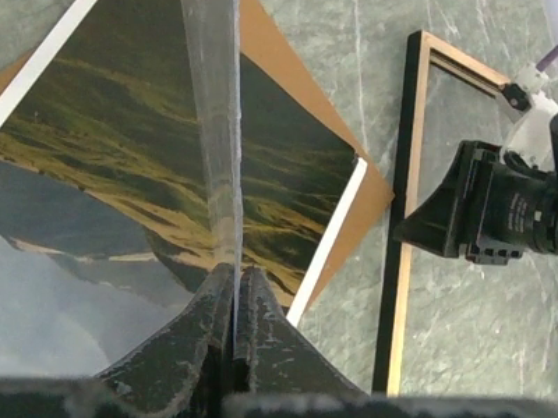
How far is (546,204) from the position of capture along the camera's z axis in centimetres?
46.1

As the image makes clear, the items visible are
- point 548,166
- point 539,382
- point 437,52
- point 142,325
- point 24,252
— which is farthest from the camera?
point 539,382

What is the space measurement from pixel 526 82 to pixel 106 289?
0.37m

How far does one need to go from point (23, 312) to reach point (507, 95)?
16.41 inches

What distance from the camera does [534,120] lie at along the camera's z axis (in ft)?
1.63

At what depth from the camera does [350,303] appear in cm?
57.4

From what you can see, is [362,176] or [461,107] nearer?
[362,176]

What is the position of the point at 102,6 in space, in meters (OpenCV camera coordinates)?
(-0.137, -0.157, 0.461)

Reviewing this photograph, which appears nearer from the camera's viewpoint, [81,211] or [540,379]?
[81,211]

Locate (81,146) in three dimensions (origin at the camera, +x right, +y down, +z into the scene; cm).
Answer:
(-14.5, -4.6, 44.0)

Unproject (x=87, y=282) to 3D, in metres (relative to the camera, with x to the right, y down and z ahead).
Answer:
(-0.139, 0.053, 0.432)

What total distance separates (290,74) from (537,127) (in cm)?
21.9

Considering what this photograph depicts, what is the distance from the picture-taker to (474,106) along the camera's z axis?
71.6cm

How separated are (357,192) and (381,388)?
189mm

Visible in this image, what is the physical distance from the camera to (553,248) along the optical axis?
46.5cm

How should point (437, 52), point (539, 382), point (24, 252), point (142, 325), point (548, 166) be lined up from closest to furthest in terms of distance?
point (24, 252) → point (142, 325) → point (548, 166) → point (437, 52) → point (539, 382)

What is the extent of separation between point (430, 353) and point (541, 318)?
0.673 feet

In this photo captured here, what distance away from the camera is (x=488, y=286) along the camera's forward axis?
69.6 cm

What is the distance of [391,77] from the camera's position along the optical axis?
64.1 cm

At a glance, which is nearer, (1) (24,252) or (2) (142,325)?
(1) (24,252)

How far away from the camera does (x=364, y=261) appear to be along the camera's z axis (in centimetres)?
59.0

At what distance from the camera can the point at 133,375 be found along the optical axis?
80 millimetres

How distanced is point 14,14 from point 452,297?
19.77 inches
